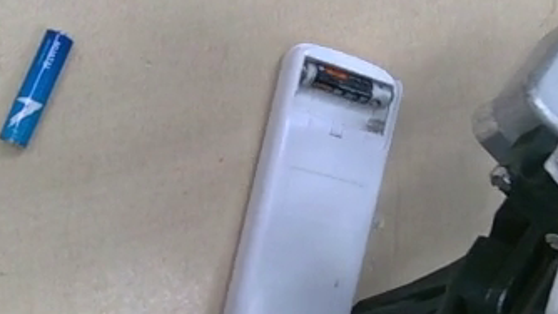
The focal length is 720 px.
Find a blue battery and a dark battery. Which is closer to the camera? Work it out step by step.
Blue battery: pixel (35, 89), depth ~ 24.9 cm
Dark battery: pixel (350, 82), depth ~ 29.2 cm
Comparison: 24.9 < 29.2
Answer: blue battery
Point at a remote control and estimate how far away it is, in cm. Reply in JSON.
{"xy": [303, 229], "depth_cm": 29.4}
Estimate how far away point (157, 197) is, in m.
0.28
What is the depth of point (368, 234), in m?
0.31
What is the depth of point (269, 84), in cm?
29.7
